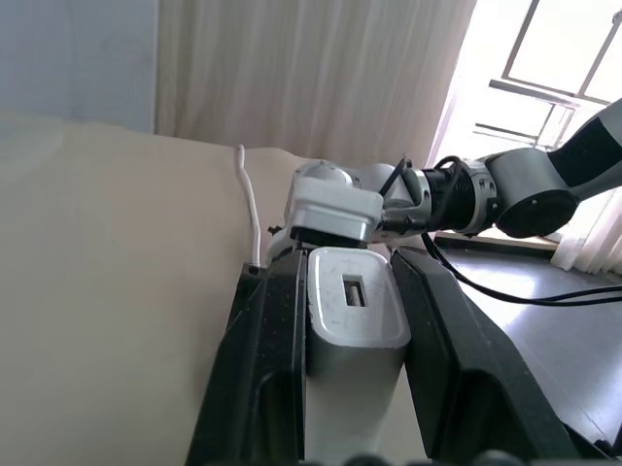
1. Depth of pixel (172, 375) from the viewer? A rough figure will do. Don't use digits.
two hundred forty-two millimetres
2. Depth of pixel (387, 18) from the viewer? A rough figure will do. Don't use digits.
one thousand two hundred sixty-nine millimetres
3. Depth of pixel (289, 341) from the viewer? A rough figure will do. Don't use digits.
sixty-five millimetres
4. Depth of pixel (385, 312) from the viewer? A rough figure will do. Don't use digits.
eighty-four millimetres
5. Depth of pixel (442, 202) from the viewer? A rough figure will do. Don't use digits.
three hundred sixteen millimetres
